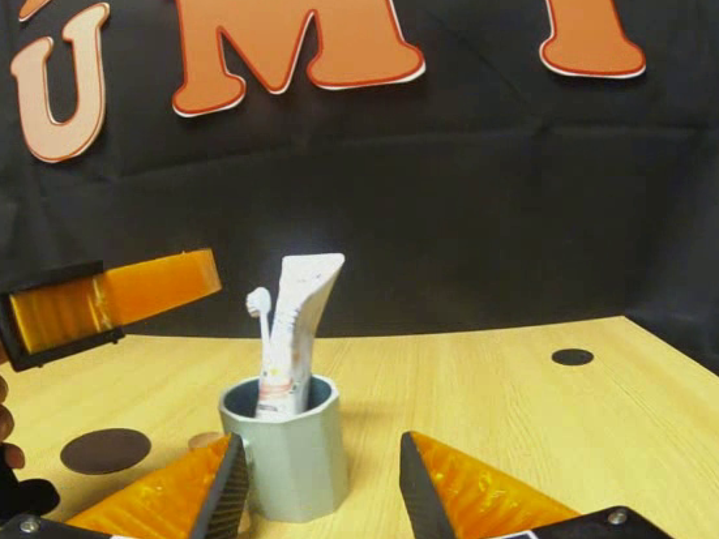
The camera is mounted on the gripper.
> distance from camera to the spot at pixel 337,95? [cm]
51.0 centimetres or so.
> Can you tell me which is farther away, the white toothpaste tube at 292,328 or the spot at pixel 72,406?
Probably the spot at pixel 72,406.
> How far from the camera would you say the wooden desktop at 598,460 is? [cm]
About 25.7 centimetres.
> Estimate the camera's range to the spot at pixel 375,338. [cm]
I'd say 65.3 centimetres.
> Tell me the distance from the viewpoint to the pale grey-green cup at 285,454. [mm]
229 millimetres.
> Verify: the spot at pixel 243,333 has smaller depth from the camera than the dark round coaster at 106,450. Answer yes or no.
No
